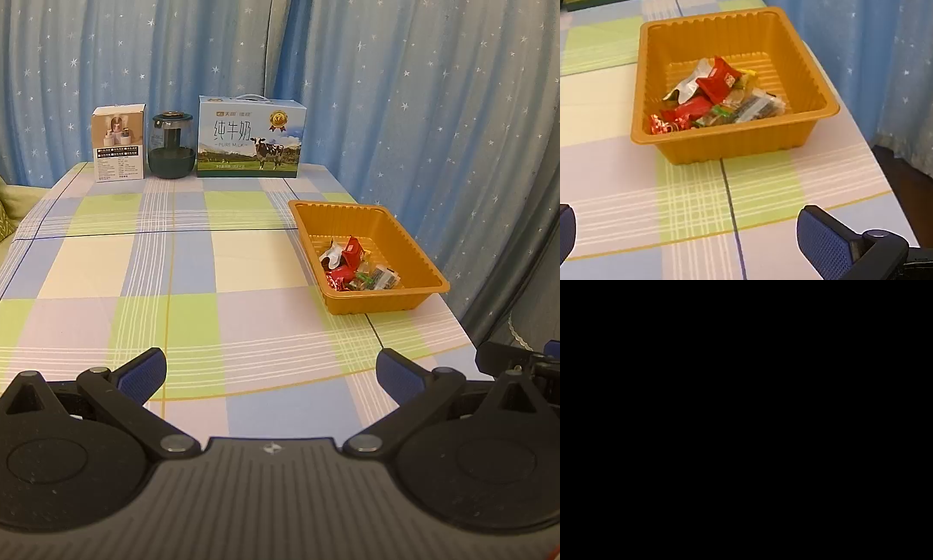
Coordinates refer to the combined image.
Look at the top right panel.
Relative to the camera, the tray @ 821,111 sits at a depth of 41 cm.
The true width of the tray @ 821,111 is 22 cm.
